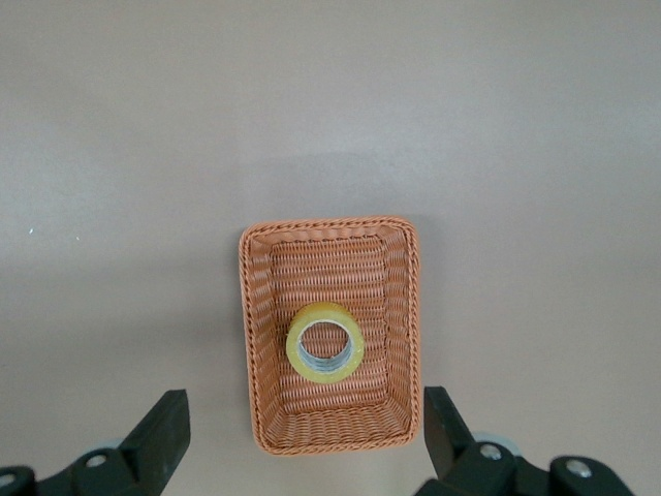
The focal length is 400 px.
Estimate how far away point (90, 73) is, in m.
0.549
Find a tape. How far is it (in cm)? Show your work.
Pixel: (324, 371)
Opposite edges: (325, 302), (325, 382)
Size in pixels = 382 - 302 = 80 px
Real size ~ 11.6 cm
Depth = focal length * real size / size in pixels = 400 * 11.6 / 80 = 58.0 cm
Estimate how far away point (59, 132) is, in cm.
55.7
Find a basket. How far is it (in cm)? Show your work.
Pixel: (358, 262)
Opposite edges: (327, 219), (338, 451)
Size in pixels = sqrt((338 - 327)**2 + (451 - 219)**2) = 232 px
Real size ~ 33.5 cm
Depth = focal length * real size / size in pixels = 400 * 33.5 / 232 = 57.8 cm
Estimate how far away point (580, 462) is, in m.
0.095
